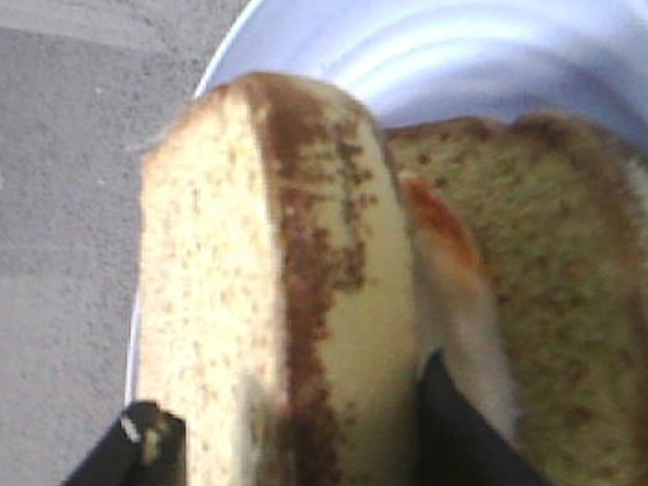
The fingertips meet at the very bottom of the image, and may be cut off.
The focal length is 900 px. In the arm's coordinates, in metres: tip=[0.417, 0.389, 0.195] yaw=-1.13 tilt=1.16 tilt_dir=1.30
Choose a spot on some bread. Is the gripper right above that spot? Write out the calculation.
Bread: pixel (275, 291)
Spot straight below the gripper: (299, 464)
Error right in the image ~ 0.014 m (measured parallel to the ground, though from here the point appears left of the landing spot)
Error up in the image ~ 0.019 m
Image right, in the arm's axes = (cos(yaw), sin(yaw)) = (cos(-1.13), sin(-1.13)) = (0.427, -0.904)
Image up, in the arm's axes = (-sin(yaw), cos(yaw)) = (0.904, 0.427)
Move = error right * image right + error up * image up = 0.014 * (0.427, -0.904) + 0.019 * (0.904, 0.427) = (0.023, -0.005) m
New position = tip + move = (0.417, 0.389) + (0.023, -0.005) = (0.440, 0.384) m
Distance to move = sqrt(0.023**2 + (-0.005)**2) = 0.024 m
Lined up (within 0.02 m)? 0.024 >= 0.02, so no
